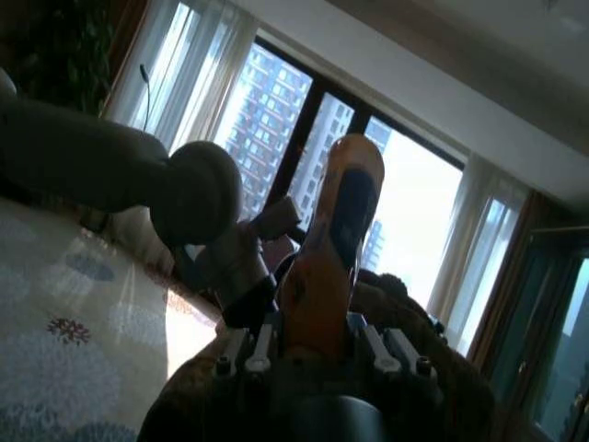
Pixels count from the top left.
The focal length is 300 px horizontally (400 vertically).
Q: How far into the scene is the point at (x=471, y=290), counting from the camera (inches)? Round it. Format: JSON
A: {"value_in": 104}
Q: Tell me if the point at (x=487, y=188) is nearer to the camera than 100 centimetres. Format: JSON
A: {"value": false}
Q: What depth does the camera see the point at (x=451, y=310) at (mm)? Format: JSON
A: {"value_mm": 2661}
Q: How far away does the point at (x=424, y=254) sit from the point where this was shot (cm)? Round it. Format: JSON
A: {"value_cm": 285}
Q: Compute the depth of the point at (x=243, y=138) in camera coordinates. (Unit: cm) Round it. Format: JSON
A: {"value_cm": 305}
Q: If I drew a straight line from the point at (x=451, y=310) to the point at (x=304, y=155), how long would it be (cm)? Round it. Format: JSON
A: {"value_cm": 173}
